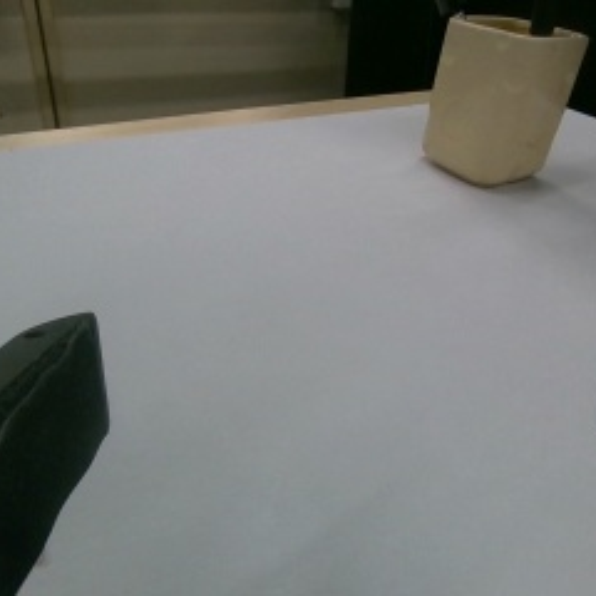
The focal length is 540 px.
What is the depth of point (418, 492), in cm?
19.0
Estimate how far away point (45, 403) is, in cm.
7.3
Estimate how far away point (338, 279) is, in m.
0.296
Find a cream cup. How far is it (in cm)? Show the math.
Location: (500, 95)
Endpoints: (432, 85), (560, 116)
Apparent size = √((560 − 432)² + (116 − 85)²) = 132 px
Physical size ≈ 9.8 cm
Depth = focal length × physical size / apparent size = 540 × 9.8 / 132 = 40.1 cm
